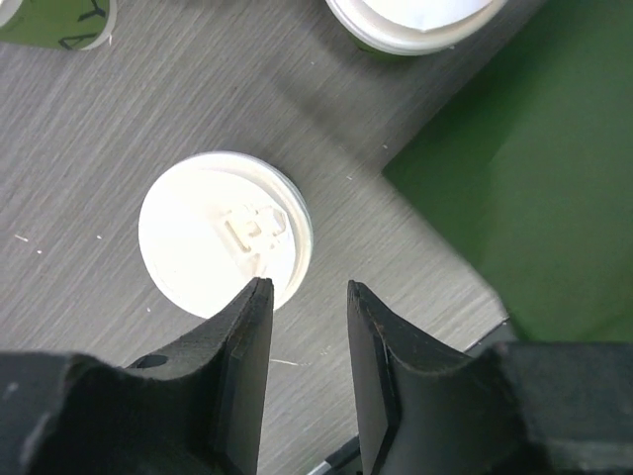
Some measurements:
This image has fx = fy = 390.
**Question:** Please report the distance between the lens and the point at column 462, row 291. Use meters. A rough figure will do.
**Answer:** 0.31 m

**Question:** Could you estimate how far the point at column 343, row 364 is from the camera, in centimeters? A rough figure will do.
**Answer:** 34 cm

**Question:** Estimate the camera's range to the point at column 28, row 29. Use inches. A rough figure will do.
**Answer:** 8 in

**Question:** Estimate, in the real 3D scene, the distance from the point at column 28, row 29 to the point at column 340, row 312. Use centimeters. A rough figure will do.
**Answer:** 27 cm

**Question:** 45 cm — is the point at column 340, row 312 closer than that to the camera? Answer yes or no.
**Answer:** Yes

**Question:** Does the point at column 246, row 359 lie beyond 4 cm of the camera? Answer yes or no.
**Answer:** Yes

